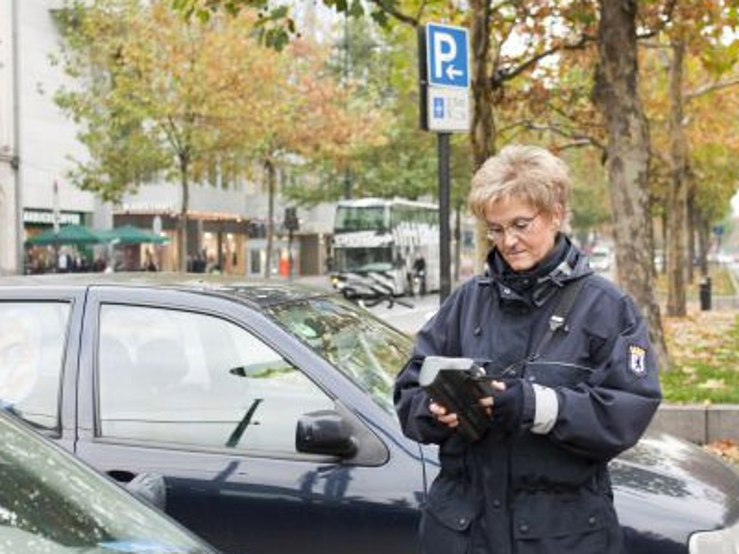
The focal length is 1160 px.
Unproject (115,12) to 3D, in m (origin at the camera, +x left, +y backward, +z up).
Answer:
(7.15, -32.85, 7.47)

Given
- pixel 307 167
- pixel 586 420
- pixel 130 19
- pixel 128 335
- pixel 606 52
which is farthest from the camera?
pixel 307 167

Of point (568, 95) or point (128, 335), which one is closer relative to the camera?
point (128, 335)

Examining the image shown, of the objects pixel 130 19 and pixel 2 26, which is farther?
pixel 2 26

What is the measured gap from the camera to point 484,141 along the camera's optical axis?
1468 centimetres

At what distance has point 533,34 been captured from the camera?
1712cm

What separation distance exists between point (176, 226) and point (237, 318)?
160 ft

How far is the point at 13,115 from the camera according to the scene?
3999 centimetres

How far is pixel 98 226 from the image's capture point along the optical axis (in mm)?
46387

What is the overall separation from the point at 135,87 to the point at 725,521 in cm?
2903

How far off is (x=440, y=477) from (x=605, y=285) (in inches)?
25.3

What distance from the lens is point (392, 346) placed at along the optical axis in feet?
15.4

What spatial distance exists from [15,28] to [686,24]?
99.2ft

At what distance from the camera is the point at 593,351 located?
284 centimetres

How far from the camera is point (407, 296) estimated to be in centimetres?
4298

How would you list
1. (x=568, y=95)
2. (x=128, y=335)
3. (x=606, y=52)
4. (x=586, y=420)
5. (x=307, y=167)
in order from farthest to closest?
(x=307, y=167) > (x=568, y=95) > (x=606, y=52) > (x=128, y=335) > (x=586, y=420)

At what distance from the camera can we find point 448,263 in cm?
868

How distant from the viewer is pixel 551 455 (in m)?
2.77

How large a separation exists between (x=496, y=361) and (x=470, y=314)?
159mm

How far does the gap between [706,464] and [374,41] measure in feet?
160

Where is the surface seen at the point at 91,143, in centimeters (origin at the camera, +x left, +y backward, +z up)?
(813, -3417, 392)

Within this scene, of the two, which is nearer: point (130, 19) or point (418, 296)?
point (130, 19)

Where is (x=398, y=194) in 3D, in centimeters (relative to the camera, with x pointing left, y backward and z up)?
(-122, -4902, 348)
